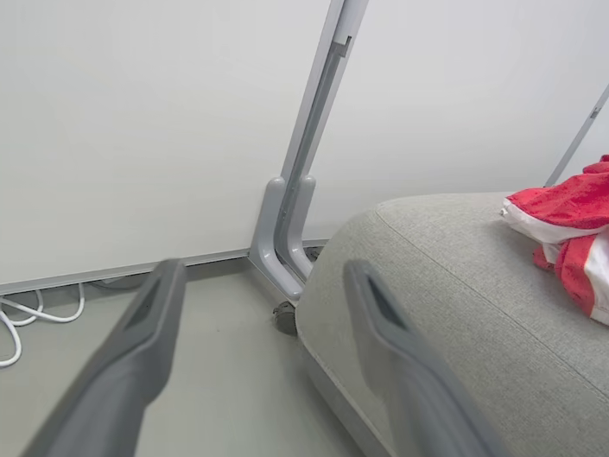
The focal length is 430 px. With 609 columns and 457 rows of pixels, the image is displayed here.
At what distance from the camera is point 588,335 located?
1.249 feet

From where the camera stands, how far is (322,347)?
569 millimetres

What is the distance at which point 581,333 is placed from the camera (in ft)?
1.253

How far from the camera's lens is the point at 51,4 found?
44.3 cm

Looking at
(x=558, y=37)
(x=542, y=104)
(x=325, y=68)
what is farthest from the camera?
(x=542, y=104)

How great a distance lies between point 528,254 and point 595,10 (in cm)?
91.5

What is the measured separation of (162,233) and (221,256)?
0.144m

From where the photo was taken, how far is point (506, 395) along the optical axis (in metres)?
0.378

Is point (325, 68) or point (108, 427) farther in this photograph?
point (325, 68)

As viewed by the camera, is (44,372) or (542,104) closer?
(44,372)

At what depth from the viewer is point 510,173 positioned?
50.56 inches

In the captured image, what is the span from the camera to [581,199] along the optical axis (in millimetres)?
415

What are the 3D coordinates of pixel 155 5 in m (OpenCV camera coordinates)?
(-0.181, -0.272, 0.507)

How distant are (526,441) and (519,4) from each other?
0.858 m

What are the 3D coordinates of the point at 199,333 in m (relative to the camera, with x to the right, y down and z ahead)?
(-0.181, 0.183, 0.717)

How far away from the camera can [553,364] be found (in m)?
0.366

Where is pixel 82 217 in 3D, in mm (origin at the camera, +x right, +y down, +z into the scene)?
(-324, -17, 595)

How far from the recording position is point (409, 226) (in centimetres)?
51.2

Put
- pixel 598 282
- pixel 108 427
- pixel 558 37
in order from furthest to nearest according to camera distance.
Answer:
pixel 558 37 > pixel 598 282 > pixel 108 427

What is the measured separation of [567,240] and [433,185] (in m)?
0.685

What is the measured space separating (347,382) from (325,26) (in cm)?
52.9

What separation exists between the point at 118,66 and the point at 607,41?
1.266 meters

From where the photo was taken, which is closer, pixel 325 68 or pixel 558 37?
pixel 325 68
